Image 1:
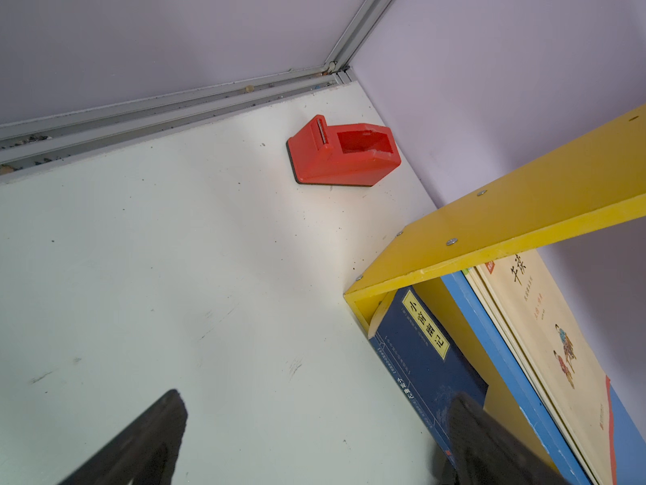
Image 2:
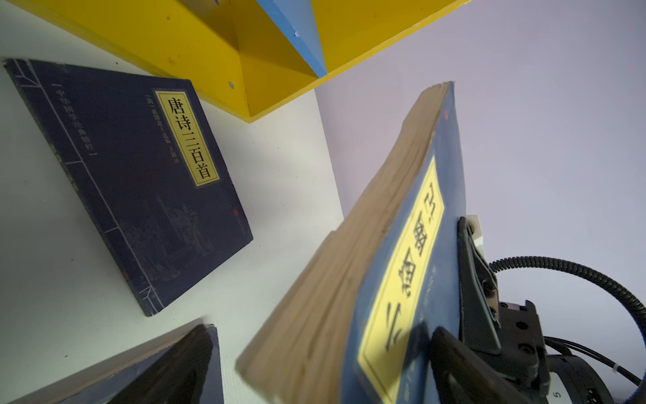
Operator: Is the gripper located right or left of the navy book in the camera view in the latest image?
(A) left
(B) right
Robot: B
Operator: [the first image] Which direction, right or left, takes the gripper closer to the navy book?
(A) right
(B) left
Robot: A
